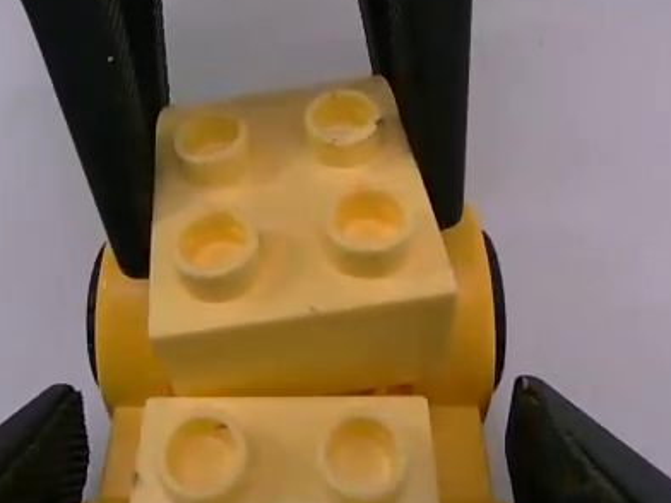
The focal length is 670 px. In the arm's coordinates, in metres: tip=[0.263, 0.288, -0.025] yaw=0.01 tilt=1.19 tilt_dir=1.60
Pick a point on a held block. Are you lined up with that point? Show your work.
Held block: at (293, 252)
Going straight down, the gripper lands at: (292, 419)
Offset right in the picture: about 0.002 m
Offset up in the picture: about 0.005 m
Picture right, in the arm's axes = (cos(yaw), sin(yaw)) = (cos(0.01), sin(0.01)) = (1.000, 0.010)
Picture up, in the arm's axes = (-sin(yaw), cos(yaw)) = (-0.010, 1.000)
Move = offset right * picture right + offset up * picture up = 0.002 * (1.000, 0.010) + 0.005 * (-0.010, 1.000) = (0.002, 0.005) m
Goal = tip + move = (0.263, 0.288) + (0.002, 0.005) = (0.265, 0.293) m
Distance to move = sqrt(0.002^2 + 0.005^2) = 0.005 m
Lined up (within 0.02 m)? 0.005 < 0.02, so yes
